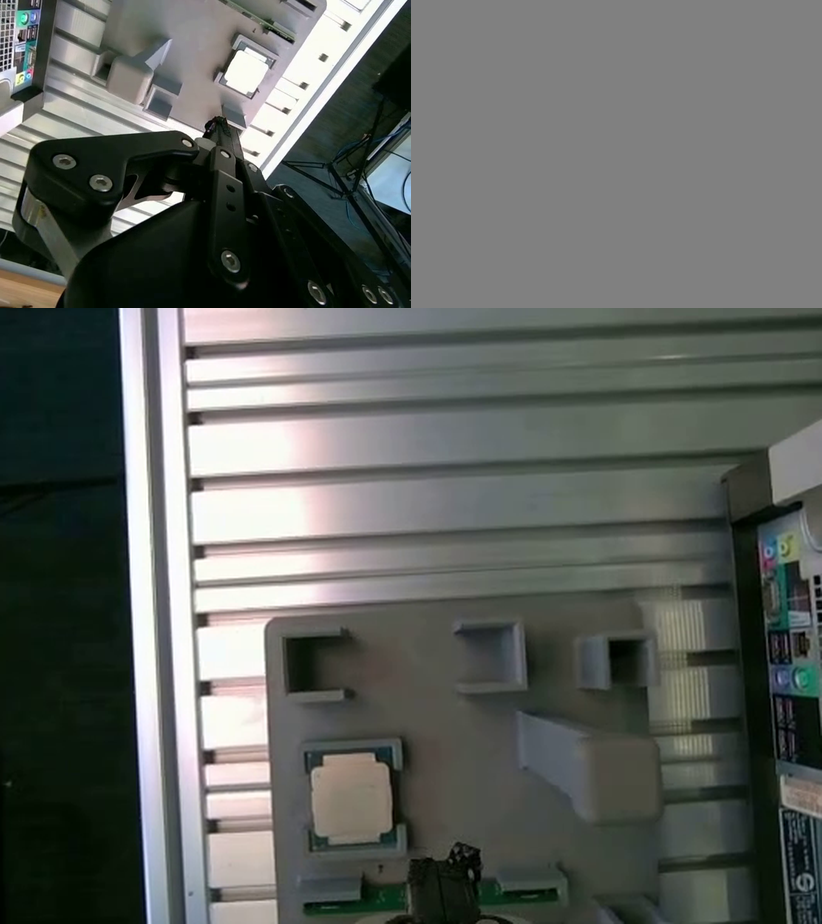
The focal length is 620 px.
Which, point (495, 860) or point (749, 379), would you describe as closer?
point (495, 860)

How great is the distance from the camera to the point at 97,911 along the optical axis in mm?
1125

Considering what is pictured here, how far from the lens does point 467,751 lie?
1.135 ft

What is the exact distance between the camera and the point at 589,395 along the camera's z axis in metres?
0.369

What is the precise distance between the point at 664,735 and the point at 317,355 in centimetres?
30.3

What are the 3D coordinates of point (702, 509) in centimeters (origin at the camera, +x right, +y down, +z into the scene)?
(17.2, -6.3, 36.6)

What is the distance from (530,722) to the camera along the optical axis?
12.85 inches

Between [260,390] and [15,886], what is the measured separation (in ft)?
3.959

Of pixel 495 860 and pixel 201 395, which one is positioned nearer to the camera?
pixel 495 860

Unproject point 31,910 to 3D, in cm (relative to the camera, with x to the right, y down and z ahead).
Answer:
(-72.8, 56.3, 112.3)

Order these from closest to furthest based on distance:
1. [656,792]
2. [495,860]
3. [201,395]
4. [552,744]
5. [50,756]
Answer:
[656,792]
[552,744]
[495,860]
[201,395]
[50,756]

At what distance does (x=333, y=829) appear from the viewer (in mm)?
325

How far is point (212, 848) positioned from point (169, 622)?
0.134 metres

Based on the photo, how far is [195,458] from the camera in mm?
361

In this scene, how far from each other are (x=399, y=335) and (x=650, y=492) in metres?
0.176

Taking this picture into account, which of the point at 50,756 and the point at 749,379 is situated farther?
the point at 50,756

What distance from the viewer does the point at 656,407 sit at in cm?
37.0

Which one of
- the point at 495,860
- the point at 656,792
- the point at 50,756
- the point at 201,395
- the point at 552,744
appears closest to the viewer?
the point at 656,792

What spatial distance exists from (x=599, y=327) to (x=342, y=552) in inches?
8.05

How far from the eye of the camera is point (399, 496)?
36.2 centimetres

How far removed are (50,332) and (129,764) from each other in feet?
2.868

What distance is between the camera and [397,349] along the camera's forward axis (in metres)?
0.369

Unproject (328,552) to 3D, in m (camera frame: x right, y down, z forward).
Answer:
(-0.048, -0.037, 0.360)
